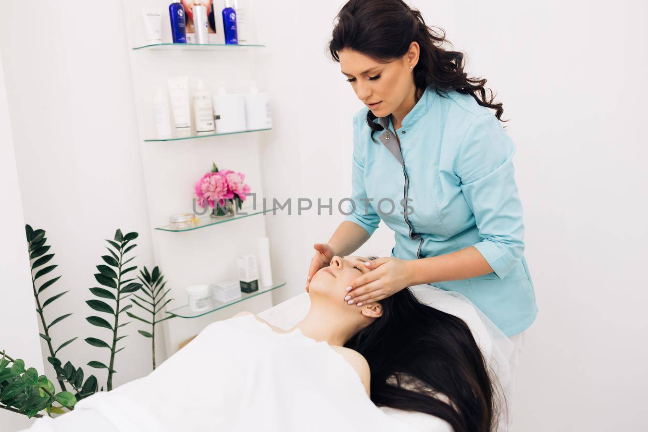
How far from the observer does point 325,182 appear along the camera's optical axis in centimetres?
234

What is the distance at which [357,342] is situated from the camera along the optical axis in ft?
4.43

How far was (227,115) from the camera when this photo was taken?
1897mm

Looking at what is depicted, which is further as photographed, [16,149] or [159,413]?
[16,149]

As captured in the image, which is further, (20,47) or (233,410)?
(20,47)

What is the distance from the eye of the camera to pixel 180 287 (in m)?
1.97

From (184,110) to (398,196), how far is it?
88cm

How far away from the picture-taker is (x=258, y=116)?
2.00 metres

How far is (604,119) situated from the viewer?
1562mm

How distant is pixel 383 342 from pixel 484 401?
0.90 ft

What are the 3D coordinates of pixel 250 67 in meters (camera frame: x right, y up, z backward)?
(-0.31, 0.63, -2.12)

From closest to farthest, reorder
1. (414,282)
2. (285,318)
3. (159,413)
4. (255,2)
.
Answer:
(159,413), (414,282), (285,318), (255,2)

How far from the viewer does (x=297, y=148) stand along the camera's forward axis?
2.19 metres

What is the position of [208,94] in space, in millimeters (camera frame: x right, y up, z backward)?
(-429, 449, -1842)

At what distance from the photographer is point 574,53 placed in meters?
1.58

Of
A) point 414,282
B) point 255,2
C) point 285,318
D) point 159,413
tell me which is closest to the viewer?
point 159,413

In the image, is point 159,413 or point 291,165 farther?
point 291,165

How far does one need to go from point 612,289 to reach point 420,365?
0.85 meters

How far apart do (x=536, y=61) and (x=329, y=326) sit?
1.09 meters

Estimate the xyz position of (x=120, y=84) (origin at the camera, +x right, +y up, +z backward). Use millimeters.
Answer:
(-738, 477, -1792)

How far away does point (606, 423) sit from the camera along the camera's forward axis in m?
1.76

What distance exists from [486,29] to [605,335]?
110 cm

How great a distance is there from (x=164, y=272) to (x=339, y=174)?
3.09ft
